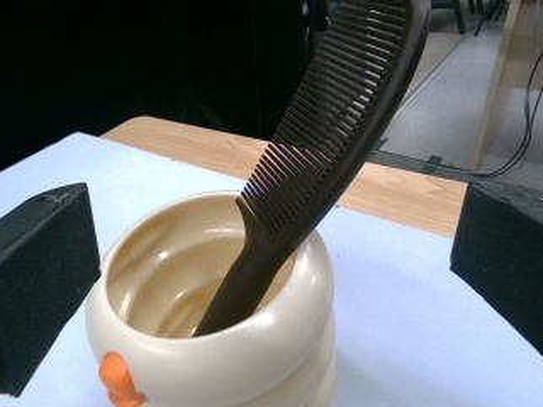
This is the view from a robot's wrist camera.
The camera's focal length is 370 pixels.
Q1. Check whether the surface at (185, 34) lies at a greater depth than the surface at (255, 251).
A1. Yes

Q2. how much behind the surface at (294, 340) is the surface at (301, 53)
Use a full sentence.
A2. The depth gap between the surface at (294, 340) and the farther surface at (301, 53) is 1.26m.

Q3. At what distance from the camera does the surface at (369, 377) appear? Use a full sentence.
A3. In camera coordinates, the surface at (369, 377) has a depth of 0.20m.

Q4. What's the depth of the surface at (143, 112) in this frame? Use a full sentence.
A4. The camera depth at the surface at (143, 112) is 1.34m.

